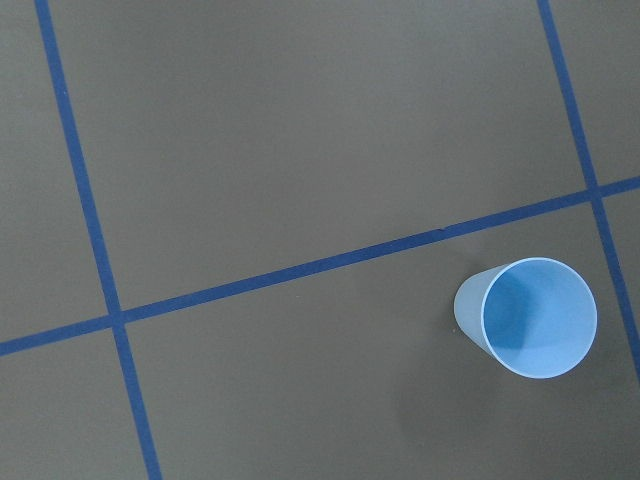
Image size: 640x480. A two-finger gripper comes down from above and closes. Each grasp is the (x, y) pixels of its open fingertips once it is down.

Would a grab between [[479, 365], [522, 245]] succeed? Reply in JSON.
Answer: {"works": true}

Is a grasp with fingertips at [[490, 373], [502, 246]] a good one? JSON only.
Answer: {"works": true}

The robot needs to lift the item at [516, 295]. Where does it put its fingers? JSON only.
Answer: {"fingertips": [[504, 375], [533, 249]]}

